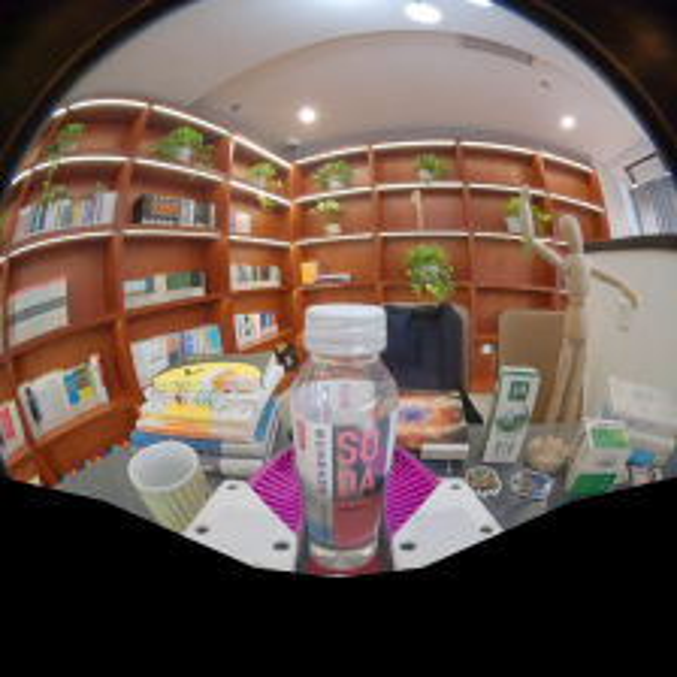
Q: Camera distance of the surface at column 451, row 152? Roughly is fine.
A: About 1.78 m from the camera.
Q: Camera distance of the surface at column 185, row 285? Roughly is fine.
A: About 1.46 m from the camera.
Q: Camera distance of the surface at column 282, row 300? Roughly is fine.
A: About 2.68 m from the camera.
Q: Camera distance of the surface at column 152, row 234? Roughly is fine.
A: About 1.12 m from the camera.
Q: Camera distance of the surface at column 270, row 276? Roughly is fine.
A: About 2.32 m from the camera.
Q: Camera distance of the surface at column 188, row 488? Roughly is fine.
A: About 0.17 m from the camera.
